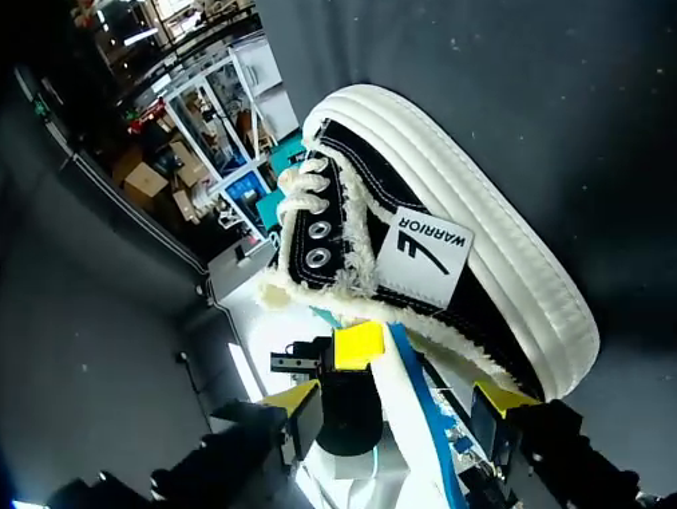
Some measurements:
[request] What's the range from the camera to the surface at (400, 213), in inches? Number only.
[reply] 4.7
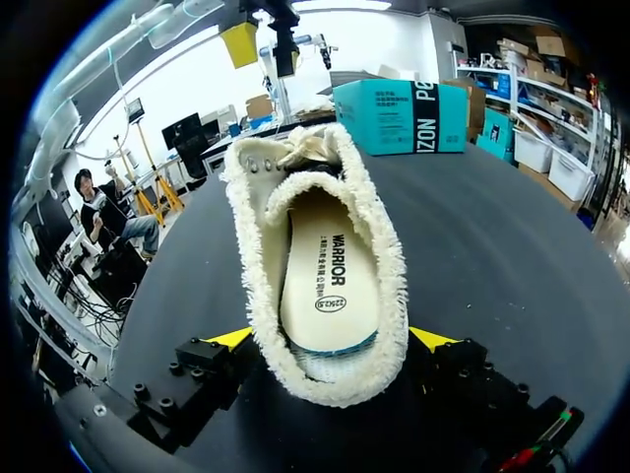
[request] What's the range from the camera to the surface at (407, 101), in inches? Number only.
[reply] 10.6
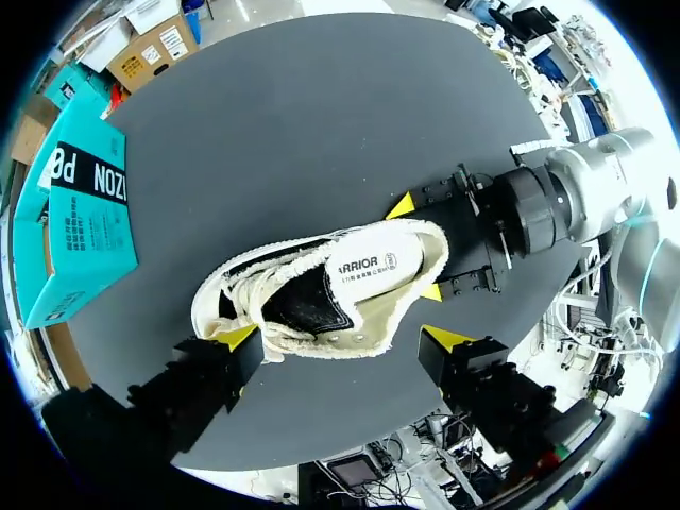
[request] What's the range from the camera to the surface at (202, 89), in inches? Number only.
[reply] 8.5
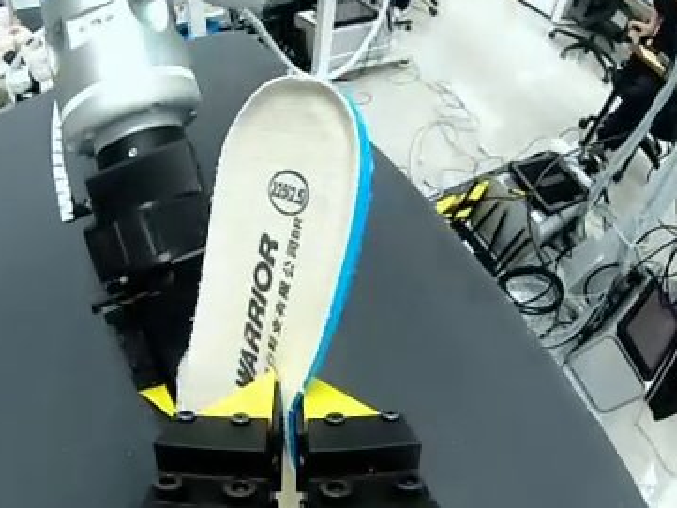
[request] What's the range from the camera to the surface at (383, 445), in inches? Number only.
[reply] 3.4
